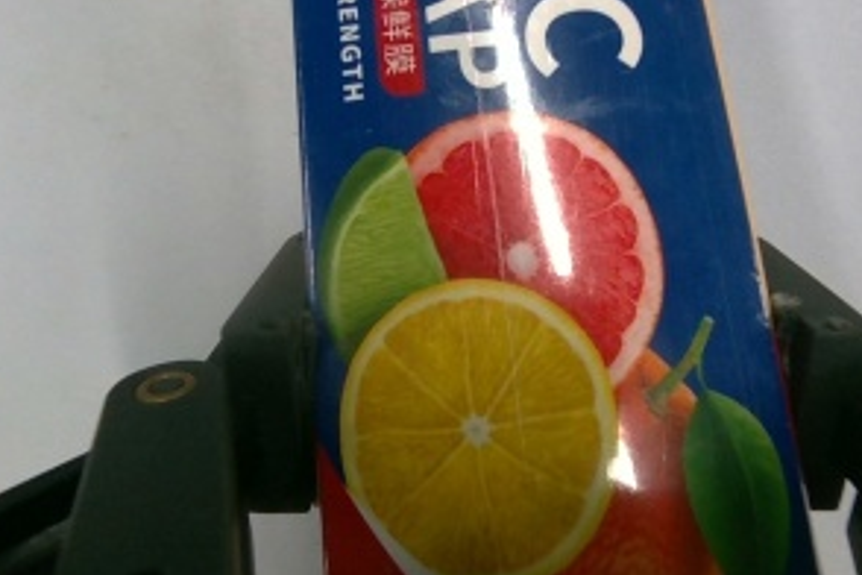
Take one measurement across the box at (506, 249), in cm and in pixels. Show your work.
True size ≈ 4.4 cm
Opposite edges: (310, 260), (753, 237)
Size in the image = √((753 − 310)² + (260 − 237)²) = 444 px
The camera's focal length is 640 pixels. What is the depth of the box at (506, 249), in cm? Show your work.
Depth = focal length × true size / size in the image = 640 × 4.4 / 444 = 6.3 cm
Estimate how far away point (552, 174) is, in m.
0.064
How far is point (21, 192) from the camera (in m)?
0.133
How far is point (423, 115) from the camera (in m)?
0.066
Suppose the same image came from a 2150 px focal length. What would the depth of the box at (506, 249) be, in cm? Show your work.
Depth = focal length × true size / size in the image = 2150 × 4.4 / 444 = 21.3 cm
